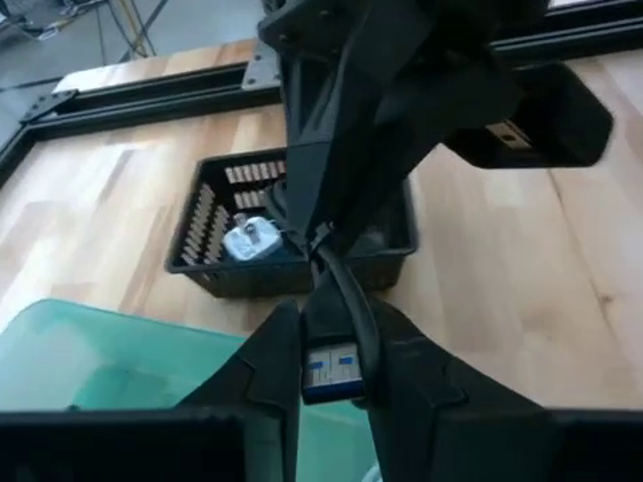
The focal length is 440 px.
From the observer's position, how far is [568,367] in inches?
9.52

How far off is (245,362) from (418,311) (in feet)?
0.727

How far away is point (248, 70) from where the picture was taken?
0.491 m

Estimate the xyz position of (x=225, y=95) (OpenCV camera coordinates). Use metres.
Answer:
(-0.105, -0.158, 0.467)

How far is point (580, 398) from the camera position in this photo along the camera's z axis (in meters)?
0.231

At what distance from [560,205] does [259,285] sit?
0.218 meters

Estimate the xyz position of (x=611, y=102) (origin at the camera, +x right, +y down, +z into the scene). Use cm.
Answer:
(24.2, -11.6, 38.1)

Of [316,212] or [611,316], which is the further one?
[611,316]

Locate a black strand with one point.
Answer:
(352,301)

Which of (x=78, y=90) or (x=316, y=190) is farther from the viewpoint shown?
(x=78, y=90)

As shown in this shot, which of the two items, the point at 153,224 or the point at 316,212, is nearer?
the point at 316,212

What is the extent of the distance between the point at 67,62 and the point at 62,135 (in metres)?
2.861

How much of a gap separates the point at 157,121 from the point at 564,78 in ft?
1.434

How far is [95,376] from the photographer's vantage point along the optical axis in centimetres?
28.3

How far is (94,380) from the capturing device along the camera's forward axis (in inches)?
11.11

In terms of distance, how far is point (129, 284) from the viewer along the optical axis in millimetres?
338

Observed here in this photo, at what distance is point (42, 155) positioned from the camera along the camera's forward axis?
49.0 cm

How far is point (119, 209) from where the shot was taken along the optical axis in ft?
1.309
